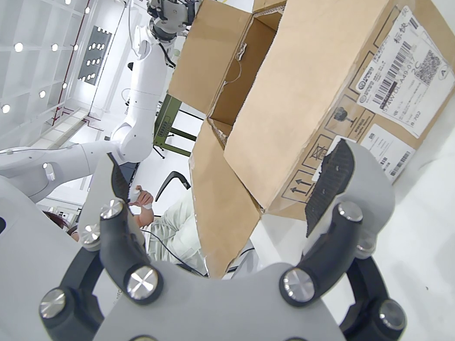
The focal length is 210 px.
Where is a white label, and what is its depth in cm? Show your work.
Pixel: (406, 82)
Endpoints: (385, 117), (432, 41)
Span in the image = sqrt((432 - 385)**2 + (117 - 41)**2) = 89 px
True span ~ 7.8 cm
Depth = focal length * true span / span in the image = 210 * 7.8 / 89 = 18.4 cm
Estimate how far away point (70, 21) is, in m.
5.631
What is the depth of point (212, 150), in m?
0.369
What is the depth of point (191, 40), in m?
0.484
